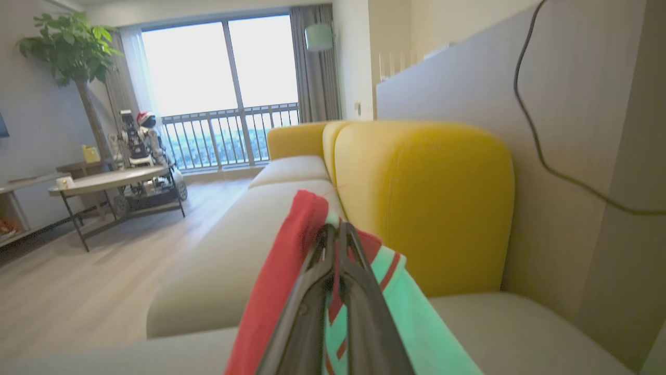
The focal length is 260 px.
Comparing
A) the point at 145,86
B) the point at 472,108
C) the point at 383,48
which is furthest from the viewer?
the point at 145,86

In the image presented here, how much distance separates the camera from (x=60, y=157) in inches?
90.68

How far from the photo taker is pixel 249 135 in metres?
3.458

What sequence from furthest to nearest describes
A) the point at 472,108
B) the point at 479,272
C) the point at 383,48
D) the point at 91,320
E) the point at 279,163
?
the point at 279,163 → the point at 383,48 → the point at 91,320 → the point at 472,108 → the point at 479,272

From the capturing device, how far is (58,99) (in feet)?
7.629

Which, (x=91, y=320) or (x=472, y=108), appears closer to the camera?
(x=472, y=108)

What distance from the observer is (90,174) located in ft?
7.503

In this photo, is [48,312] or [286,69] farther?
[286,69]

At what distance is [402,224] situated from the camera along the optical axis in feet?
1.712

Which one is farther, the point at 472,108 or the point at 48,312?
the point at 48,312

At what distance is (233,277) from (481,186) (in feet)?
1.973

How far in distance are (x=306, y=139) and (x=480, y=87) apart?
2.043 metres

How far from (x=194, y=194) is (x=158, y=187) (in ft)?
1.150

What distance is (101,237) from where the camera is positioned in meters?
1.944

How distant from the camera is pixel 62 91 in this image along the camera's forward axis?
2.361 metres

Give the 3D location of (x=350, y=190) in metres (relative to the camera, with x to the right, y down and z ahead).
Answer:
(0.063, 0.014, 0.953)

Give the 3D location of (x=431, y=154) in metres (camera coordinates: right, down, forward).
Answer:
(0.182, -0.060, 0.484)

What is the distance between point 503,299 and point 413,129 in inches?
14.39

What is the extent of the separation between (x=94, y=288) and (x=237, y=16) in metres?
3.096

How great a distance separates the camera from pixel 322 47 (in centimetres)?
285.9

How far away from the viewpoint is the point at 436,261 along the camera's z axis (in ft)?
1.757

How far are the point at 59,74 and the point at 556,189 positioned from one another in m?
3.638

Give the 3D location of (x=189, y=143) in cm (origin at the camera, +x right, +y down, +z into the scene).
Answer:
(-192.3, -58.1, 343.6)
